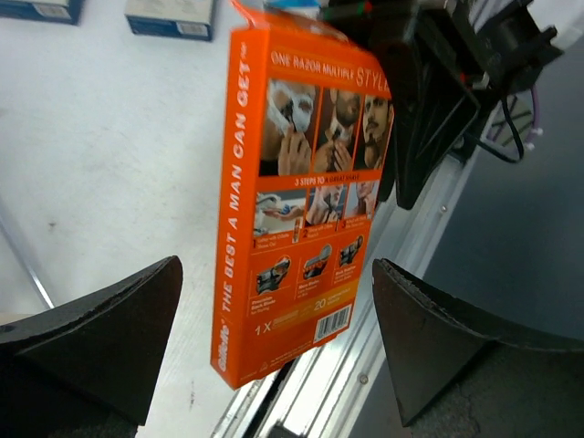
Report the depth value at the spot at (51,152).

Around 17.6 inches

Need depth of the spot at (328,110) from the camera.

Around 6.5 inches

I'm trying to figure out how much farther back the spot at (187,161) is than the spot at (344,321). Any idea?

Around 8.6 inches

Is the spot at (349,333) less than 7 inches from the camera? Reply YES or NO.

NO

